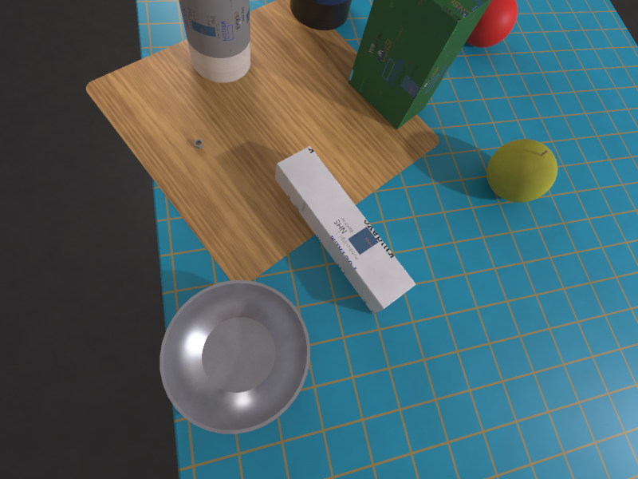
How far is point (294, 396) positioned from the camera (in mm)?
333

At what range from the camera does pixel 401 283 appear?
15.14 inches

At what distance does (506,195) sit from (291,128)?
0.280m

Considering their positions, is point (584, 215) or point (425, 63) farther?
point (584, 215)

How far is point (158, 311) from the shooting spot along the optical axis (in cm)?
106.7

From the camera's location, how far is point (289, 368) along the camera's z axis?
0.359 meters

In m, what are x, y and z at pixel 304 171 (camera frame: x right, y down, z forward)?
(-0.016, -0.076, 0.412)

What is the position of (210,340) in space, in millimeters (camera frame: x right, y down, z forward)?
(-107, 100, 369)

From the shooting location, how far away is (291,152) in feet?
1.507

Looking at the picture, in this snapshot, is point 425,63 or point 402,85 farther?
point 402,85

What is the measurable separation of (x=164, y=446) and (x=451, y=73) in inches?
41.90

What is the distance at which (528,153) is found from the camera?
0.428 meters

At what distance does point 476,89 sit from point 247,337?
1.546 feet

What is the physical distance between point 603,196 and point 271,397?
0.512 meters

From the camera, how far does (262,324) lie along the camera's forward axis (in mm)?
381

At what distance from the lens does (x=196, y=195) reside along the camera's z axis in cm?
42.1

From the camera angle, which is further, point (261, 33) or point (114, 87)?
point (261, 33)
